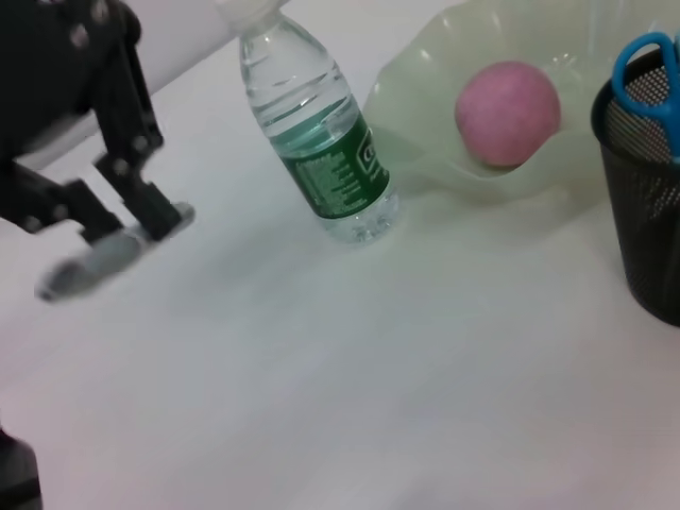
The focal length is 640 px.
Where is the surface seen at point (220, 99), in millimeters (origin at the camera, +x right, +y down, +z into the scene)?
(-138, -172, 705)

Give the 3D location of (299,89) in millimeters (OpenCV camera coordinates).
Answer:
(-27, -95, 367)

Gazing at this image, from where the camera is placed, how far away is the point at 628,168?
25.0 cm

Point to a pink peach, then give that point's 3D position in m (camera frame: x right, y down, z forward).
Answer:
[507,113], at (0.097, -0.087, 0.391)

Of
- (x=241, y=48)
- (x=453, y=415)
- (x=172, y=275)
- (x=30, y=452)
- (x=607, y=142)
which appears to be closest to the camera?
(x=607, y=142)

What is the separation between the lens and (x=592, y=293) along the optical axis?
33.6 cm

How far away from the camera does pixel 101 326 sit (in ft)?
1.645

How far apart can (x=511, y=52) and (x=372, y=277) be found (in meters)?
0.209

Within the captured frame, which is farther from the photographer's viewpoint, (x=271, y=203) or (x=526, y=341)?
(x=271, y=203)

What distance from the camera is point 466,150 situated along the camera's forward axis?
440mm

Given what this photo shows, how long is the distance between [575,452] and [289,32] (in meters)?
0.261

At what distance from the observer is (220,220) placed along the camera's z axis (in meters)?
0.537

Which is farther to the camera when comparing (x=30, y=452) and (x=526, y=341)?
(x=30, y=452)

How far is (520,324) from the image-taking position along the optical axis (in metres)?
0.342

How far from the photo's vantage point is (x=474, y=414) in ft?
1.039

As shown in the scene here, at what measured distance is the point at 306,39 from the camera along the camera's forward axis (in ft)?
1.210

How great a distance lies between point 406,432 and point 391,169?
17.2 centimetres

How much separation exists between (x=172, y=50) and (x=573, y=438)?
0.688 meters
